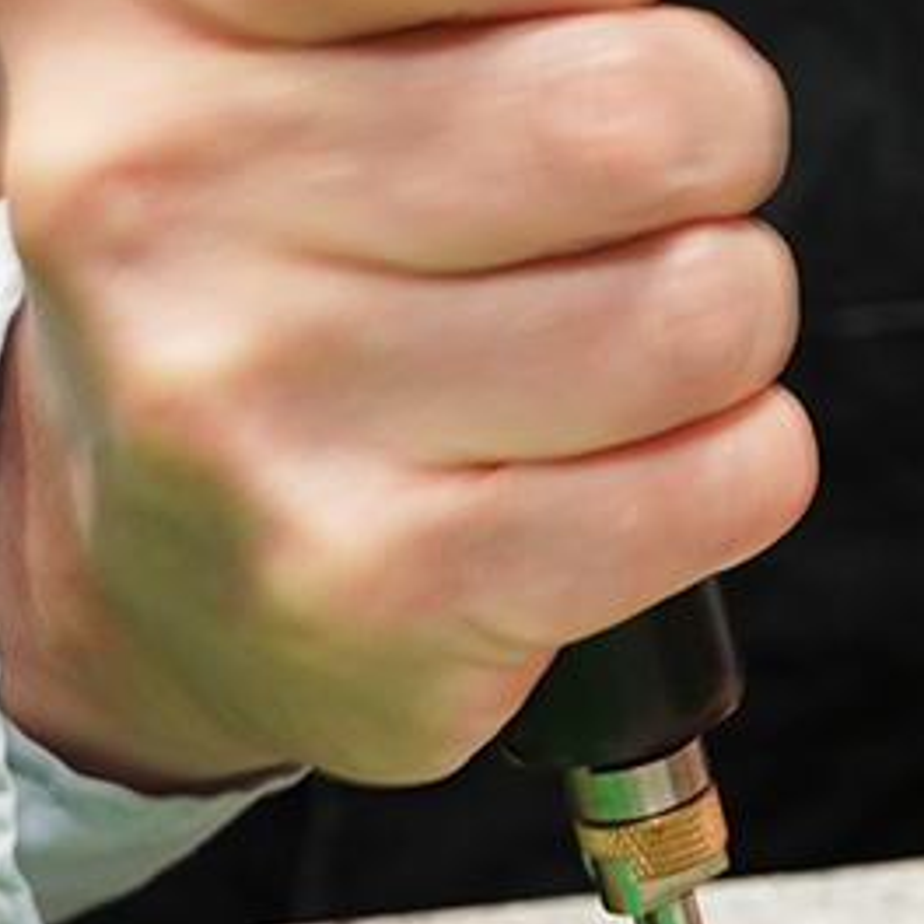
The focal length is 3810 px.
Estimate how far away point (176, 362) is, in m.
0.34
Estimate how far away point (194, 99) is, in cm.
33.0
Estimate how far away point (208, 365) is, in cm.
33.6
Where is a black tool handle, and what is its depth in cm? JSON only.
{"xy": [631, 687], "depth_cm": 35.7}
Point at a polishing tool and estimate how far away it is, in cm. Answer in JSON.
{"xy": [656, 876], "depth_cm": 36.7}
